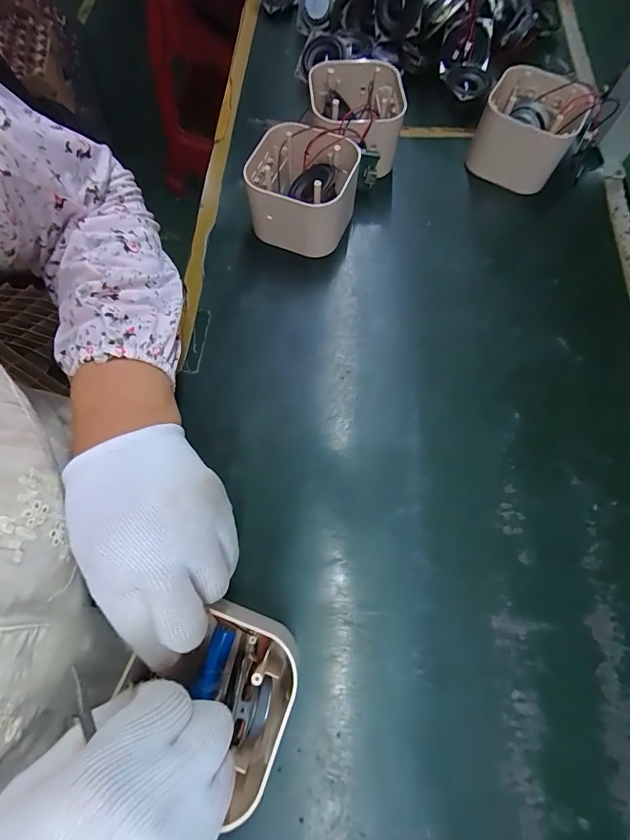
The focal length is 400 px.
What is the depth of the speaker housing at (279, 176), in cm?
37.2
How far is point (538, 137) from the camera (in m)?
0.36
